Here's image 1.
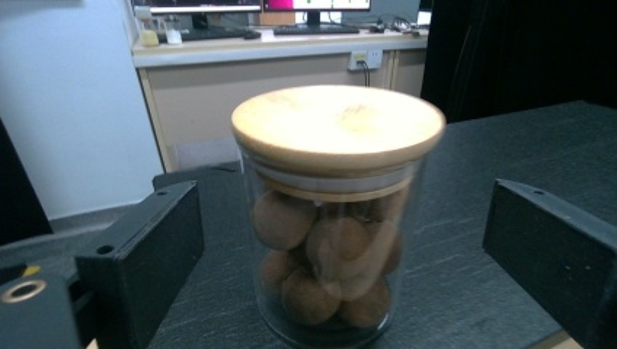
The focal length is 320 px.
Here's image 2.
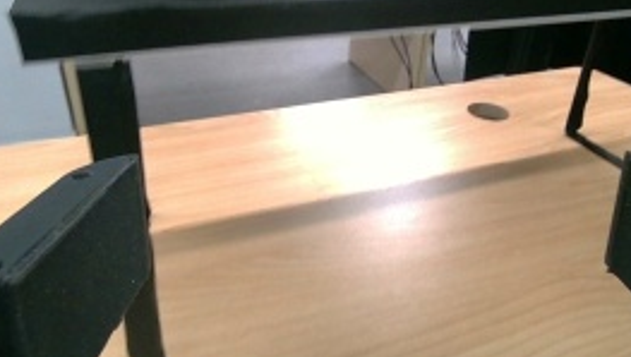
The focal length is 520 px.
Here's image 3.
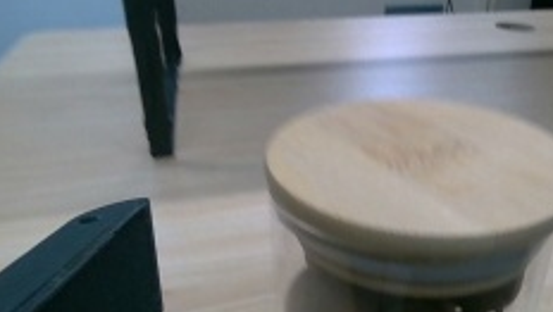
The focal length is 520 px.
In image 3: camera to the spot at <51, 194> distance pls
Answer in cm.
~29 cm
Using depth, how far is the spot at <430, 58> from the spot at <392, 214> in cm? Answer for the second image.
~152 cm
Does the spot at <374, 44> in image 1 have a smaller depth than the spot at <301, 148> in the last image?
no
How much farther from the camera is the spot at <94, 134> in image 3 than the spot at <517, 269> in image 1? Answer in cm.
28 cm
